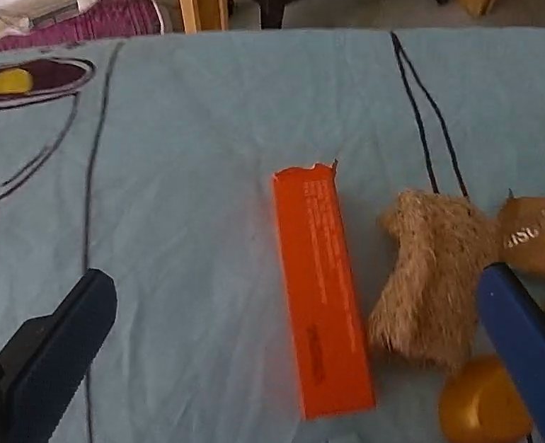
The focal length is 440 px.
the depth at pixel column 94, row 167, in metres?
0.200 metres.
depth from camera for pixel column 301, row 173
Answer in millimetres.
176 millimetres.
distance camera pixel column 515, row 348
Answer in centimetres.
8.6 centimetres.
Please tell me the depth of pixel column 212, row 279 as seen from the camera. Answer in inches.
7.2 inches.
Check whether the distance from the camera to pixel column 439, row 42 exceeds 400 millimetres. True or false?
False.
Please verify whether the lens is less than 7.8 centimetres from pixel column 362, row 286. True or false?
False.
